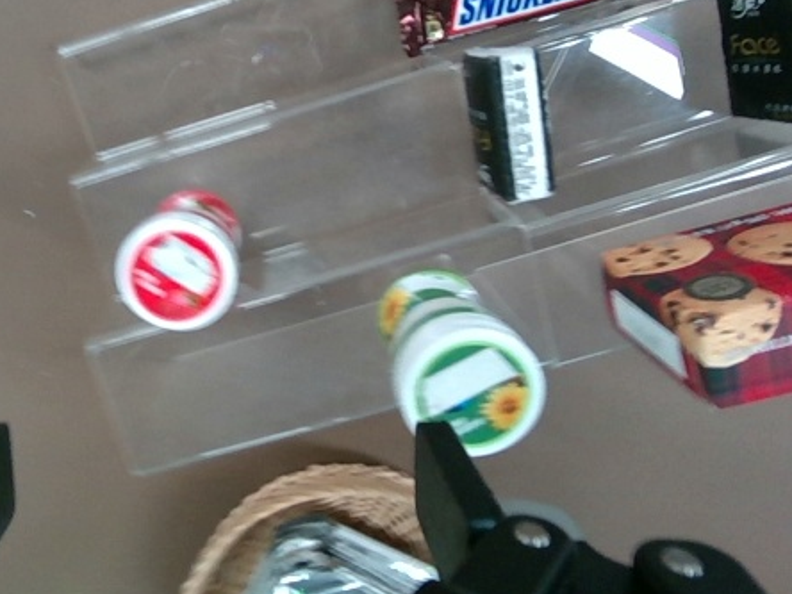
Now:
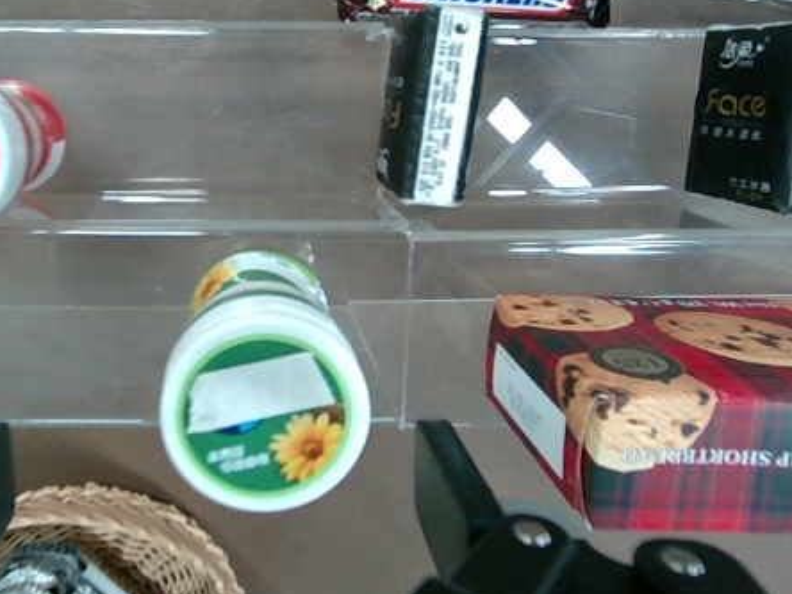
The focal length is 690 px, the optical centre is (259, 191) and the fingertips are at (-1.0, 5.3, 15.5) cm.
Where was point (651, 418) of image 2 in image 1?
[738, 326]
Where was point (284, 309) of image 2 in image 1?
[464, 323]
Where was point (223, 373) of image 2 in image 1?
[439, 375]
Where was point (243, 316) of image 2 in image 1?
[440, 335]
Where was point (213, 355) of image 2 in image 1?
[428, 367]
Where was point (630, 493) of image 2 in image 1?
[737, 379]
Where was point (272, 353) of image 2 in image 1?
[466, 354]
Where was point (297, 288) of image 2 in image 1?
[458, 296]
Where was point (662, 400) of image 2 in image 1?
[742, 312]
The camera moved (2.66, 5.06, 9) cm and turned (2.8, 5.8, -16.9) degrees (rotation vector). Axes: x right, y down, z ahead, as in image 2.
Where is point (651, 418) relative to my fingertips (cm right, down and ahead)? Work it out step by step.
In image 1: (738, 326)
Lens distortion: small
With the camera's turn undone = (738, 326) rotated by (-2.8, -5.8, 16.9) degrees = (587, 470)
Parallax in x = 587 - 651 = -64 px
Pixels from centre = 587 - 259 = 328 px
Depth = (focal length · move right - pixels from centre · move ahead) / parallax = (690 · 2.66 - 328 · 9) / (-64) = (1835.4 - 2952) / (-64) = -1116.6 / (-64) = 17.4 cm
Right of the camera ≈ 10.1 cm
Down from the camera ≈ 5.8 cm
Offset = (right, down, depth) - fingertips = (10.1, 5.8, 17.4) - (-1.0, 5.3, 15.5) = (11.1, 0.5, 1.9) cm
Between the fingers? no
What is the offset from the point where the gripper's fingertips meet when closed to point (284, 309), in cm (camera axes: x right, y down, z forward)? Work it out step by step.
In image 1: (464, 323)
Lens distortion: small
With the camera's turn undone = (464, 323) rotated by (-2.8, -5.8, 16.9) degrees = (342, 398)
Parallax in y = 398 - 309 = 89 px
Pixels from centre = 398 - 191 = 207 px
Depth = (focal length · move down - pixels from centre · move ahead) / parallax = (690 · 5.06 - 207 · 9) / 89 = (3491.4 - 1863) / 89 = 1628.4 / 89 = 18.3 cm
Right of the camera = (x - centre x) · depth / focal length = (284 - 259) · 18.3 / 690 = 0.7 cm
Down from the camera = (y - centre y) · depth / focal length = (309 - 191) · 18.3 / 690 = 3.1 cm
Offset = (right, down, depth) - fingertips = (0.7, 3.1, 18.3) - (-1.0, 5.3, 15.5) = (1.7, -2.2, 2.8) cm
Between the fingers? no
